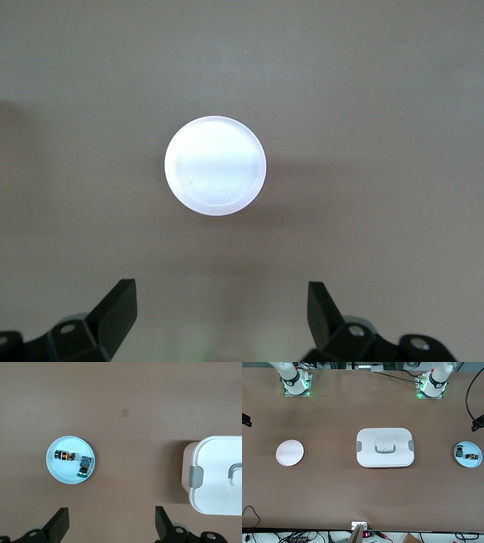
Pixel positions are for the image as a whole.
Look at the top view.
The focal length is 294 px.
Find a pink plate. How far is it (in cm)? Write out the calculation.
Location: (215, 165)
Edges: (164, 165), (266, 165)
Size in the image = 266 - 164 = 102 px
Real size ≈ 18.6 cm
Depth = focal length · real size / size in the image = 294 · 18.6 / 102 = 53.6 cm
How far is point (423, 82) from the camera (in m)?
0.519
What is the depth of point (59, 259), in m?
0.592
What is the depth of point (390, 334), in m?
0.642
